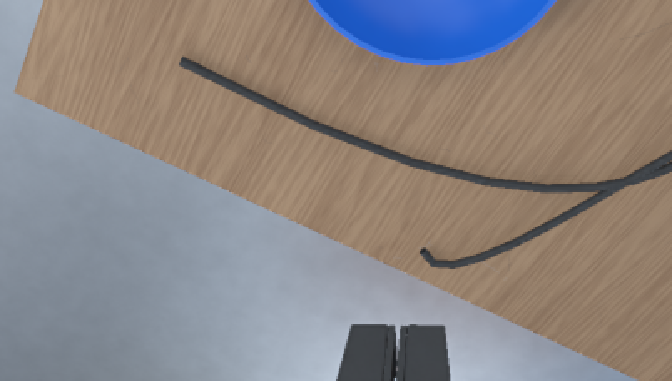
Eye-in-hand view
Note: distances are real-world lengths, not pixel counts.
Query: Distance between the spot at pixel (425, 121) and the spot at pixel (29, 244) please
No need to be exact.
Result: roughly 1.40 meters
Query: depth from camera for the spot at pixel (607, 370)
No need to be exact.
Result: roughly 1.73 meters
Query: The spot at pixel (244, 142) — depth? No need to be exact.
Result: roughly 0.48 meters
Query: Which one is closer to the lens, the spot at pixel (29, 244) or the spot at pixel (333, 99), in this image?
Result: the spot at pixel (333, 99)
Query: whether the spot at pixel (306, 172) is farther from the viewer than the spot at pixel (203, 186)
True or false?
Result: false
